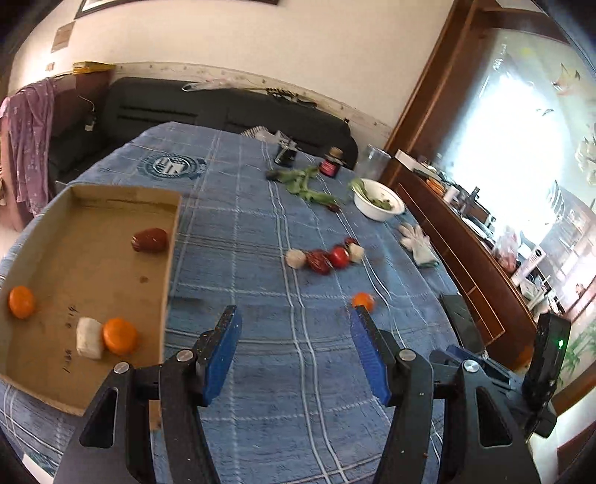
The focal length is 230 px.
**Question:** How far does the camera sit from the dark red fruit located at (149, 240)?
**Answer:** 0.232m

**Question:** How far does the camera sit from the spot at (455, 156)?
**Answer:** 1.042m

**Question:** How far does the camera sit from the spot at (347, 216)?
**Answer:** 0.515m

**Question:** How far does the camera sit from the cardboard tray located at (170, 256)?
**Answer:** 0.213m

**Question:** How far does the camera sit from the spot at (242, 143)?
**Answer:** 0.640m

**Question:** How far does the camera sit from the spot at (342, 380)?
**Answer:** 0.218m

